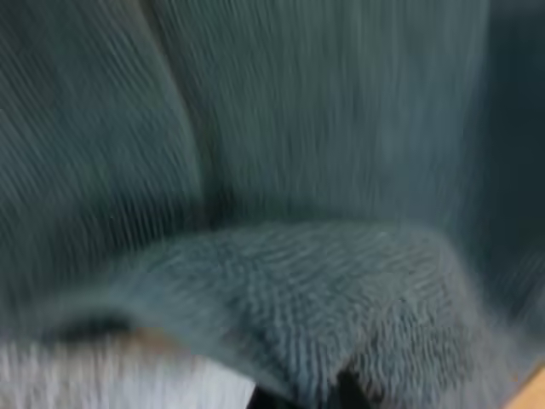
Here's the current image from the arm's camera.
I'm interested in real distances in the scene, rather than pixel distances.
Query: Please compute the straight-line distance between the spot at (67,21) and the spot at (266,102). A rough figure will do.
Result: 0.04 m
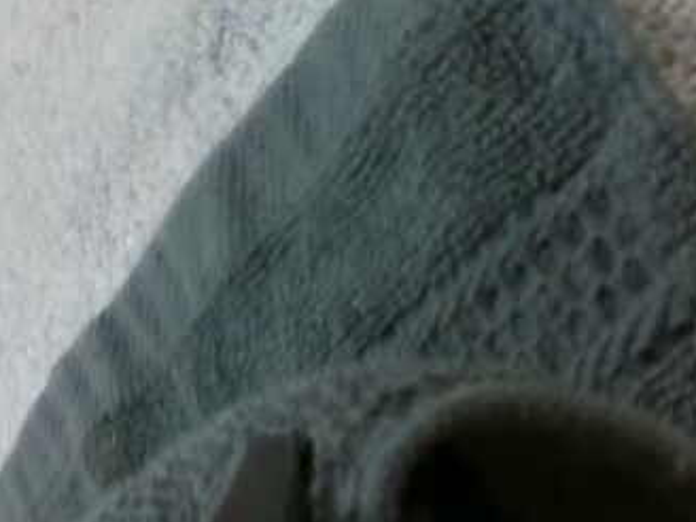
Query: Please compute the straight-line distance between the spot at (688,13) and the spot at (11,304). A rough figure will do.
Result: 0.19 m
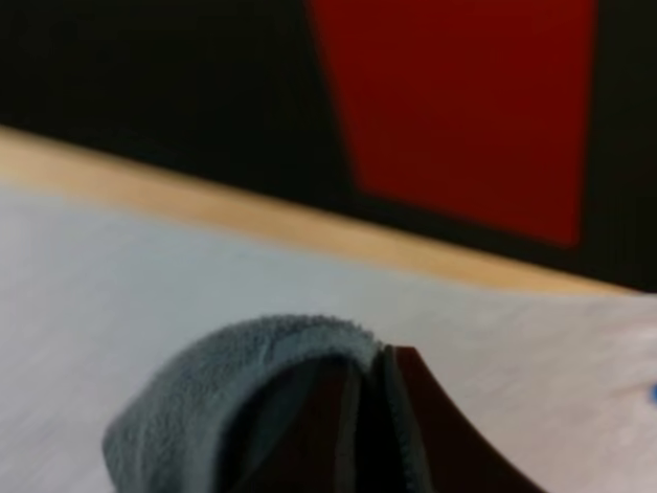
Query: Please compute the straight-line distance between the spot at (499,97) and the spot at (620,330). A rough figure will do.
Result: 0.33 m
